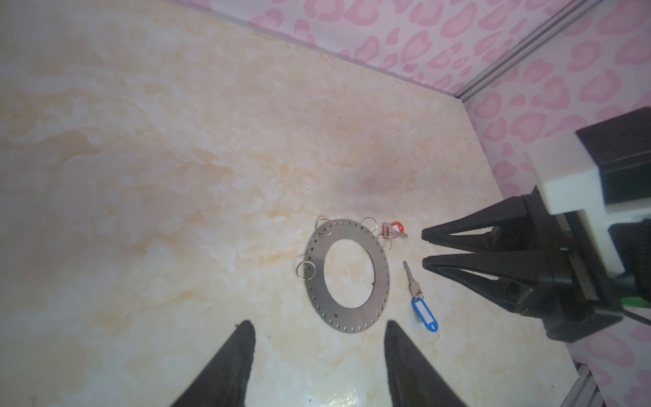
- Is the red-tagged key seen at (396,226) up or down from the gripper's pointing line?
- Down
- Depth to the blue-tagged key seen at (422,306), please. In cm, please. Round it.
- 35 cm
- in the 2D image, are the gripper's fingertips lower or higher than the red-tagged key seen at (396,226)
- Lower
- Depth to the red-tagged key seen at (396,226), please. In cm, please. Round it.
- 39 cm
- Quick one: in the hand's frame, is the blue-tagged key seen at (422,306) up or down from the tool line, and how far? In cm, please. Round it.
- Down 20 cm
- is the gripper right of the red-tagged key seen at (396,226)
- No
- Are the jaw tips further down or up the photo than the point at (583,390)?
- Up
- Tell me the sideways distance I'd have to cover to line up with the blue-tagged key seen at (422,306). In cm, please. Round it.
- Right 16 cm
